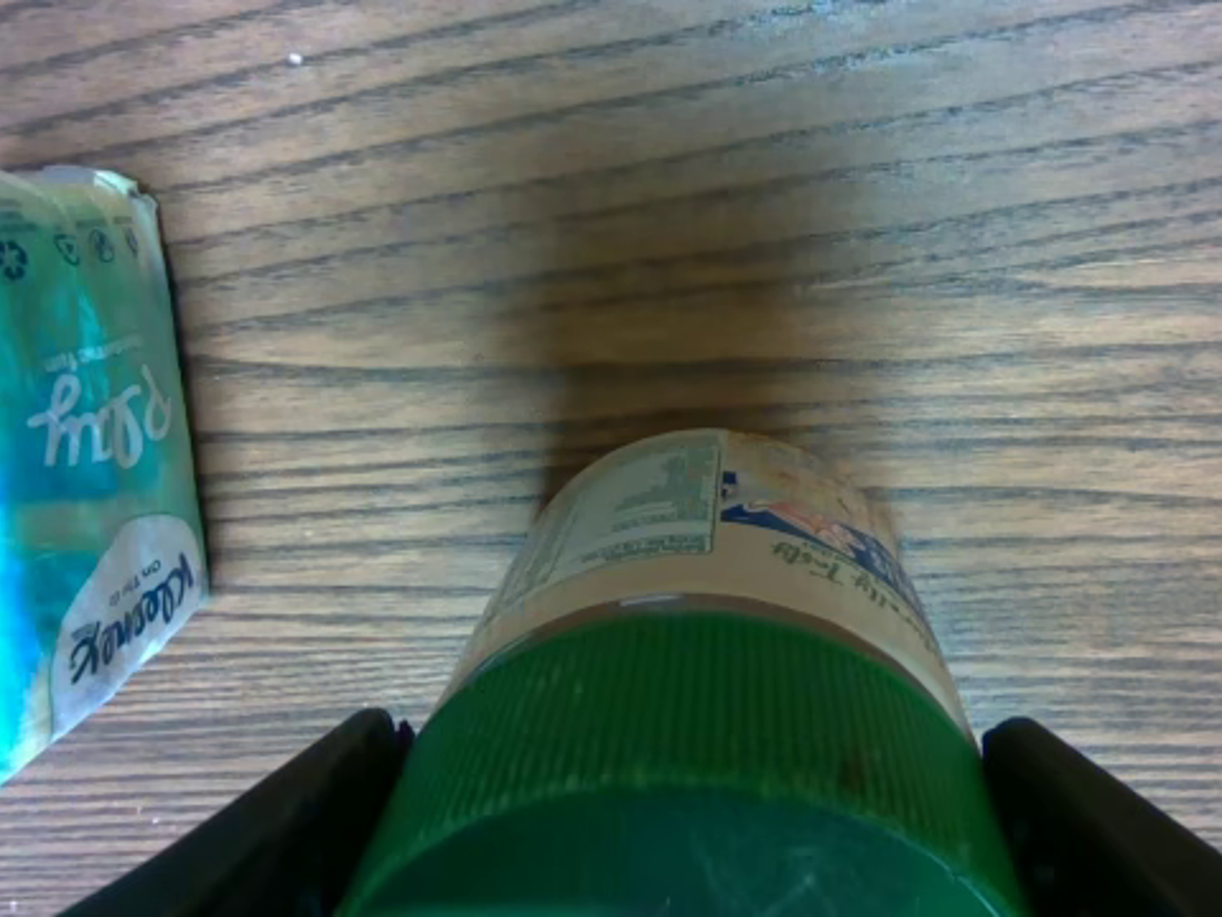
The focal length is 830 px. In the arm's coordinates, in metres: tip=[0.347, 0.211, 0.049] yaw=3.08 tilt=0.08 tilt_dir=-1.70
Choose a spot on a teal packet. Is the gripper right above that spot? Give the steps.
Teal packet: at (57, 518)
Spot straight below the gripper: (720, 549)
Error right in the image ~ -0.086 m
Error up in the image ~ 0.022 m
Image right, in the arm's axes = (cos(yaw), sin(yaw)) = (cos(3.08), sin(3.08)) = (-0.998, 0.062)
Image up, in the arm's axes = (-sin(yaw), cos(yaw)) = (-0.062, -0.998)
Move = error right * image right + error up * image up = -0.086 * (-0.998, 0.062) + 0.022 * (-0.062, -0.998) = (0.084, -0.027) m
New position = tip + move = (0.347, 0.211) + (0.084, -0.027) = (0.431, 0.184) m
Distance to move = sqrt(0.084**2 + (-0.027)**2) = 0.088 m
Lined up (within 0.02 m)? 0.088 >= 0.02, so no
